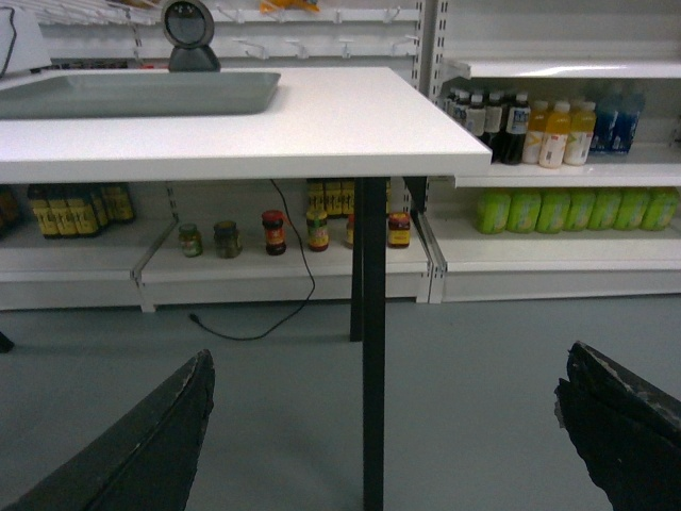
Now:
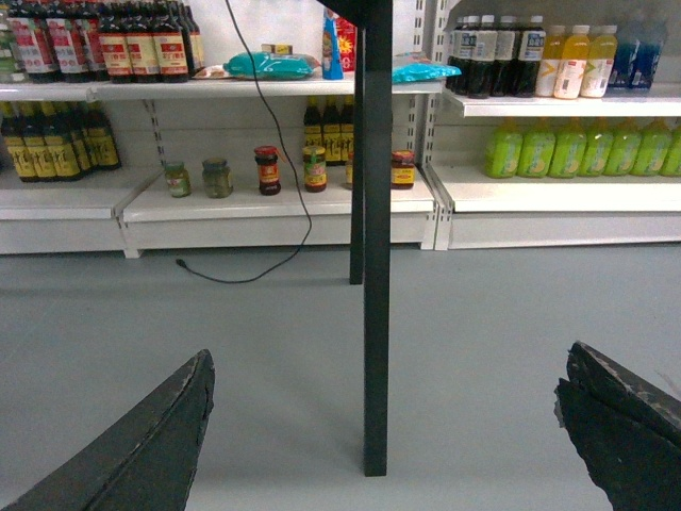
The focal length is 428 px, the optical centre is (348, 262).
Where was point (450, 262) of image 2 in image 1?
[444, 314]
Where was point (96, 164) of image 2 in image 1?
[112, 218]
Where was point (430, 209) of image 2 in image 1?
[424, 269]
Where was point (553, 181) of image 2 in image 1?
[541, 237]
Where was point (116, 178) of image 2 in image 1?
[132, 232]
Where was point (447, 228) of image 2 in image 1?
[440, 284]
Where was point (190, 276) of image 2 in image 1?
[203, 332]
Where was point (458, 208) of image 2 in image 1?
[450, 268]
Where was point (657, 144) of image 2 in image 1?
[635, 202]
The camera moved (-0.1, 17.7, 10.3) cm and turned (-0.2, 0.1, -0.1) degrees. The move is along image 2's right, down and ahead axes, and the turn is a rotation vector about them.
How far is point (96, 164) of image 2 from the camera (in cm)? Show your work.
In image 1: (112, 218)
Lens distortion: small
Corrected for the turn = (112, 218) rotated by (0.2, -0.1, 0.1) degrees = (111, 216)
Parallax in y = 216 − 164 = 52 px
Pixels from centre = 216 − 262 = -46 px
Depth = (focal length × move down − pixels from centre × move ahead) / parallax = (428 × 17.7 − (-46) × 10.3) / 52 = (7575.6 − (-473.8)) / 52 = 8049.4 / 52 = 154.8 cm
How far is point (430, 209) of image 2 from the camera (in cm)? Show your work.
In image 1: (424, 269)
Lens distortion: small
Corrected for the turn = (424, 269) rotated by (0.2, -0.1, 0.1) degrees = (423, 268)
Parallax in y = 268 − 209 = 59 px
Pixels from centre = 268 − 262 = 6 px
Depth = (focal length × move down − pixels from centre × move ahead) / parallax = (428 × 17.7 − 6 × 10.3) / 59 = (7575.6 − 61.8) / 59 = 7513.8 / 59 = 127.4 cm
